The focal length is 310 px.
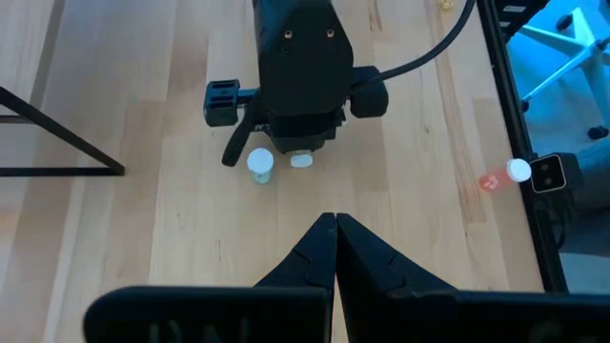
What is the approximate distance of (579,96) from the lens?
1.580 meters

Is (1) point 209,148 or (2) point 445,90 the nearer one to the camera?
(1) point 209,148

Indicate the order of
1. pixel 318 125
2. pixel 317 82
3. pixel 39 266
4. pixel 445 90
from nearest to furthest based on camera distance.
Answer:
pixel 317 82 < pixel 318 125 < pixel 39 266 < pixel 445 90

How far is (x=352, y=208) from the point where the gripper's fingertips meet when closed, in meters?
0.279

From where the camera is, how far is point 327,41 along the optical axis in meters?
0.184

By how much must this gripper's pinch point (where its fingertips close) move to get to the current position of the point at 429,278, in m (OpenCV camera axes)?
(0.015, 0.002, -0.047)

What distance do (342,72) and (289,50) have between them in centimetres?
3.8

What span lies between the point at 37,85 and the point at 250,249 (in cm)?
24.1

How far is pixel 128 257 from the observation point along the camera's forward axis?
0.337 meters

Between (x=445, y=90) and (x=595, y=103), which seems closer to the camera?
(x=445, y=90)

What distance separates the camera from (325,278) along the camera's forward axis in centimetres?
6.2

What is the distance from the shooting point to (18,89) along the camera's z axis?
0.733 feet

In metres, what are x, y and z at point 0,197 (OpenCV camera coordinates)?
(-0.339, 0.025, 0.338)

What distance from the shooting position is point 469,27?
0.490 m

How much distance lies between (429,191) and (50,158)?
1.522ft

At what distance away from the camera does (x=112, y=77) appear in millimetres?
395

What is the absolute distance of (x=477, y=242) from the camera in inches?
15.38

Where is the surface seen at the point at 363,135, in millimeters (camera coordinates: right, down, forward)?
(75, -53, 413)

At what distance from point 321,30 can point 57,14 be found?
0.231 m

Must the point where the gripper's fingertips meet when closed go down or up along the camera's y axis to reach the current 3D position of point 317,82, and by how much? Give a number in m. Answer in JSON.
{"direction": "up", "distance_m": 0.080}

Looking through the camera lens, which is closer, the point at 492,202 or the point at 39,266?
the point at 39,266

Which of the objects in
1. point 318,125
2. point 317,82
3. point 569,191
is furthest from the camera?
point 569,191

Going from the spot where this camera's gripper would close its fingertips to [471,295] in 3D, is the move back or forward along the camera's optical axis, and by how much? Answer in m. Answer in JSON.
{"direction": "back", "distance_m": 0.074}

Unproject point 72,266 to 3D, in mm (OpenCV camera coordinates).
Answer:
(-252, 98, 328)

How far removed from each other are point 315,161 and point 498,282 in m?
0.272

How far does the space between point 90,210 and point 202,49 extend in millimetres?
248

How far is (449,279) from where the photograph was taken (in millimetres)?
373
